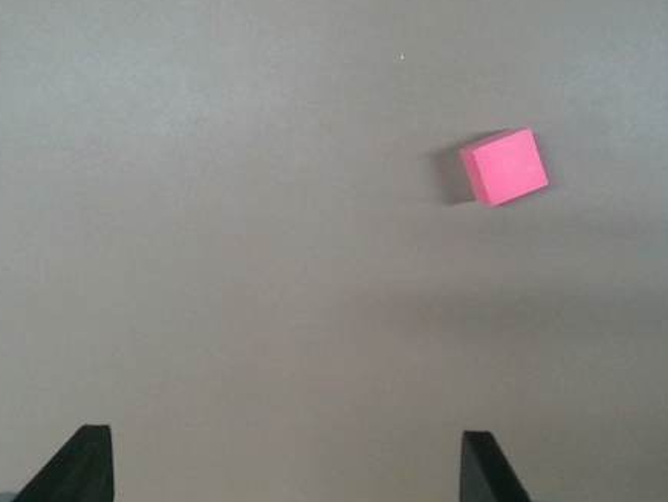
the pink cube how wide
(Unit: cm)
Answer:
Approximately 6.8 cm
